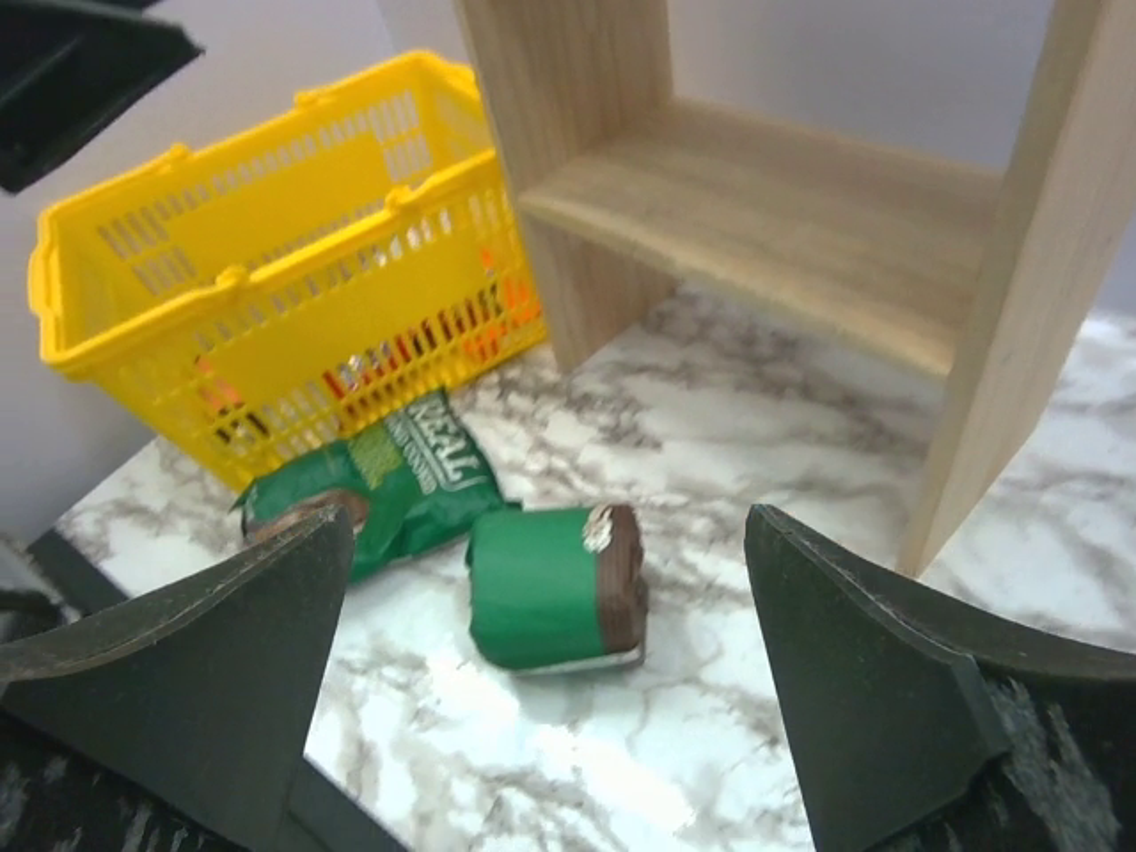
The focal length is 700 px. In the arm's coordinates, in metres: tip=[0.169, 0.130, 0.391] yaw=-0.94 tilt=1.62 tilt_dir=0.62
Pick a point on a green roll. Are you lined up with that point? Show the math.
Green roll: at (558, 590)
Spot straight below the gripper: below the image
Gap right in the image ≈ -0.059 m
Gap up in the image ≈ 0.151 m
Image right, in the arm's axes = (cos(yaw), sin(yaw)) = (cos(-0.94), sin(-0.94)) = (0.590, -0.808)
Image up, in the arm's axes = (-sin(yaw), cos(yaw)) = (0.808, 0.590)
Move = gap right · image right + gap up · image up = -0.059 · (0.590, -0.808) + 0.151 · (0.808, 0.590) = (0.087, 0.137) m
Goal = tip + move = (0.169, 0.130) + (0.087, 0.137) = (0.256, 0.267) m
Distance to move = √(0.087² + 0.137²) = 0.162 m
Lined up (within 0.02 m)? 0.162 ≥ 0.02, so no
